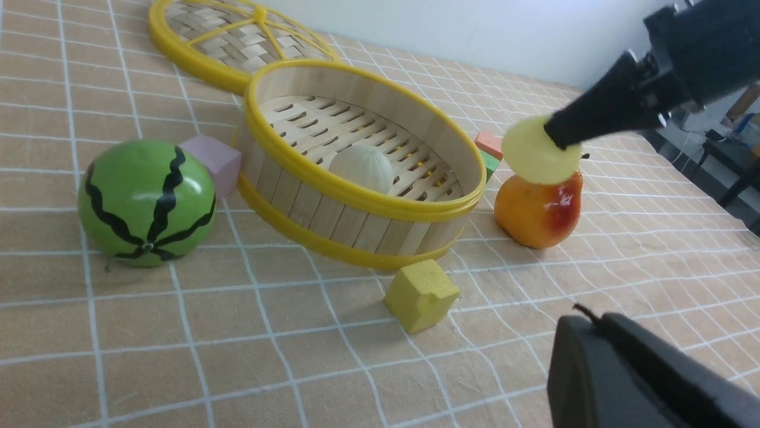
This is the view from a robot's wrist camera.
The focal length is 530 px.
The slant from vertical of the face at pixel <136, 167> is 63°.
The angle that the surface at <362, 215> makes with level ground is 86°.
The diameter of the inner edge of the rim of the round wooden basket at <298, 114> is 22 cm.
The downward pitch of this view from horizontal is 33°.
